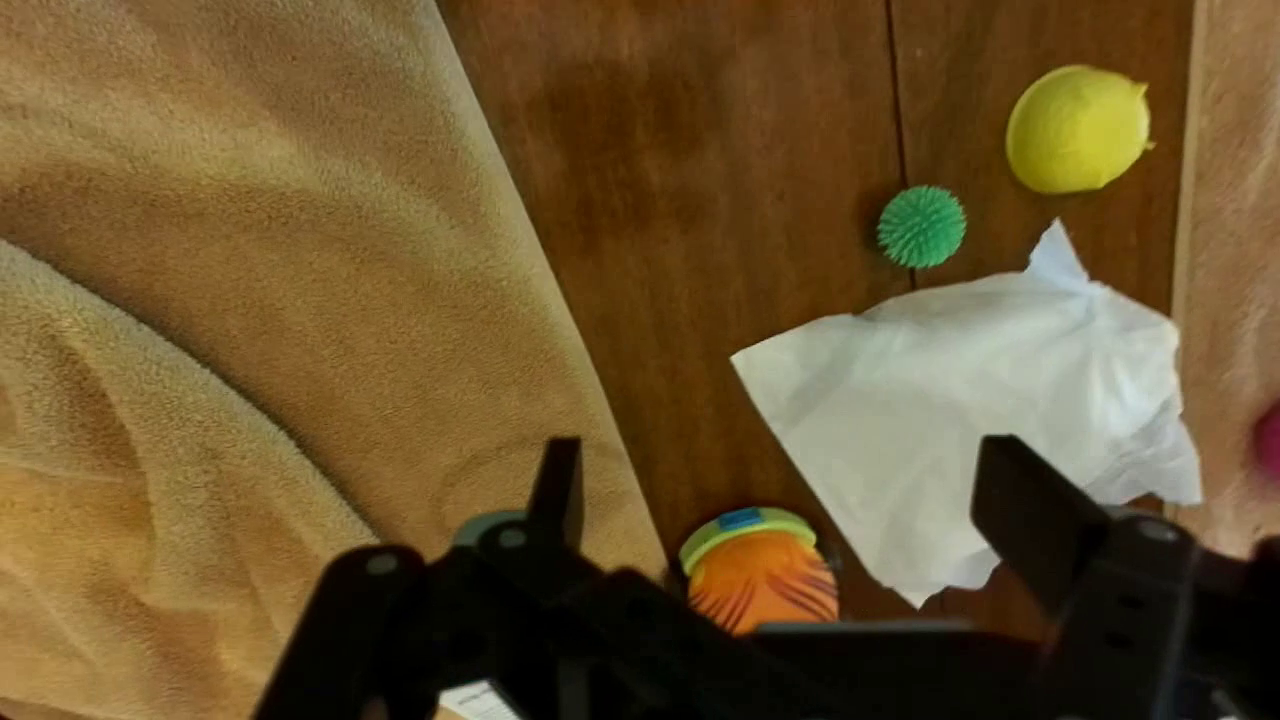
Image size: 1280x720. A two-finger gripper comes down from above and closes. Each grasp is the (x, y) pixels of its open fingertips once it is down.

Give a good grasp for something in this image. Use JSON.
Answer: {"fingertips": [[1042, 212], [1081, 43]]}

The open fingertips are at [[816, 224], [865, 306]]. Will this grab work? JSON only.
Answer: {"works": false, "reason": "misses"}

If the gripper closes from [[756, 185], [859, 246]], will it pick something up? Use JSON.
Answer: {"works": false, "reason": "finger_hits_object"}

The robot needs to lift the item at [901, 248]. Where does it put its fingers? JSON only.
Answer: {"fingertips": [[883, 279], [932, 163]]}

